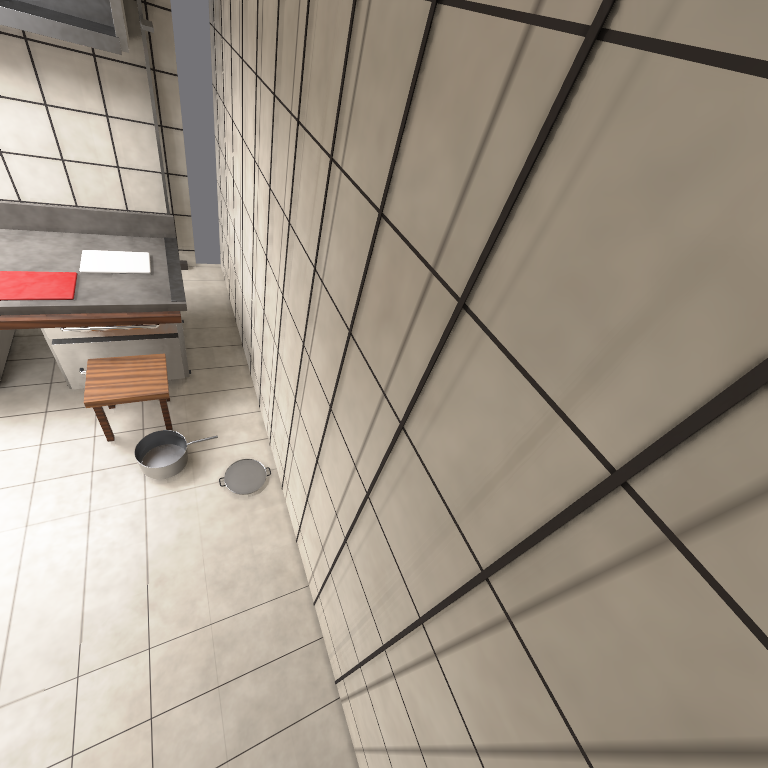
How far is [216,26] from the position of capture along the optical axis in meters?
2.966

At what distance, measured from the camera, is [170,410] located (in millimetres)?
3151

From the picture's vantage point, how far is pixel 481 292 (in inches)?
28.84

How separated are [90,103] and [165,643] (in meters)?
4.484

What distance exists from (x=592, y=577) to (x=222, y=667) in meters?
2.368

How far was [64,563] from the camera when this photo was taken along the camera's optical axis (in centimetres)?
221.9

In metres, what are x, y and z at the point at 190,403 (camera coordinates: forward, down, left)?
(3.254, 0.177, 1.753)

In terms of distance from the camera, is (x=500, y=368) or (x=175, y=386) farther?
(x=175, y=386)

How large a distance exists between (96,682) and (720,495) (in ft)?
9.292

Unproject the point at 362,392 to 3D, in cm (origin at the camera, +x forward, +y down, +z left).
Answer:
(130.8, 3.1, 7.8)

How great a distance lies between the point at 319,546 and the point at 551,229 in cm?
205.6

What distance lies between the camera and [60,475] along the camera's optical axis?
255.6cm

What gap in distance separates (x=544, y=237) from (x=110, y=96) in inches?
180.21

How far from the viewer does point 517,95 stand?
605 millimetres

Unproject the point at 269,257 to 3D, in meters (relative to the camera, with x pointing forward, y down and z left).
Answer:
(2.325, -0.819, 0.741)

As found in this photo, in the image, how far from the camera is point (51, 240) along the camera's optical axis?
2902 mm

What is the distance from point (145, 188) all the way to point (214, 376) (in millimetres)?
2285

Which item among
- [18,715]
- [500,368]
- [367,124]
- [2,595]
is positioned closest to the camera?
[500,368]

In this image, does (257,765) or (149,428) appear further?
(149,428)

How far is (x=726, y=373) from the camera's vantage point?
16.27 inches

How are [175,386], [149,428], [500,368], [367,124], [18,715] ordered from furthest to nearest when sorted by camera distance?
[175,386], [149,428], [18,715], [367,124], [500,368]

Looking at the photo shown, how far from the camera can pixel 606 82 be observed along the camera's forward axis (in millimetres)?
485

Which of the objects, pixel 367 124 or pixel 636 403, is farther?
pixel 367 124
